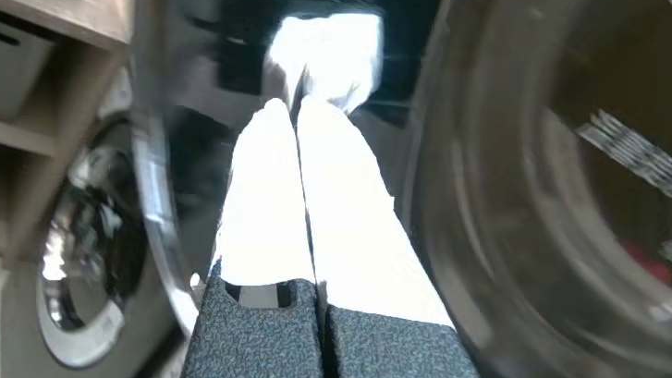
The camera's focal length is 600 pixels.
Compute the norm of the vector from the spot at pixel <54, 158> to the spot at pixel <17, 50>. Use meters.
0.30 meters.
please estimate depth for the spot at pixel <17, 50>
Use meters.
1.40 meters.
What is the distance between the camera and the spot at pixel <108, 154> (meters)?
1.23 meters.
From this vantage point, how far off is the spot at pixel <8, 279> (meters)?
1.62 meters.
